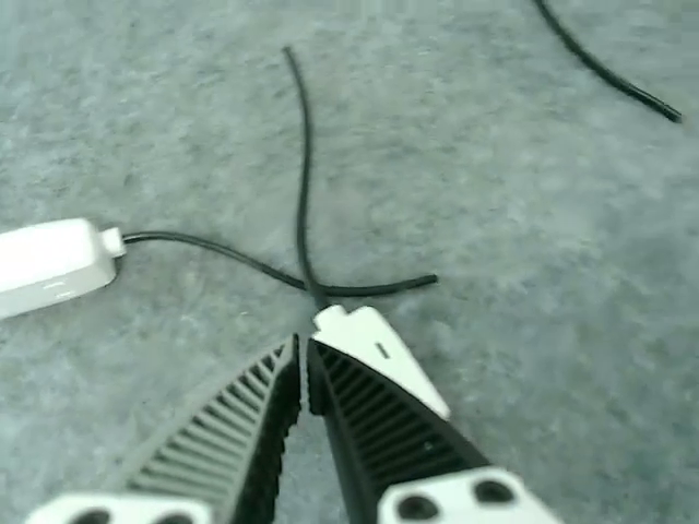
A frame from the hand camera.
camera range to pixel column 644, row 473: 7 inches
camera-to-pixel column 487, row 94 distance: 10 inches
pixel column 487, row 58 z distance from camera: 10 inches
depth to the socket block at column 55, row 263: 7 inches
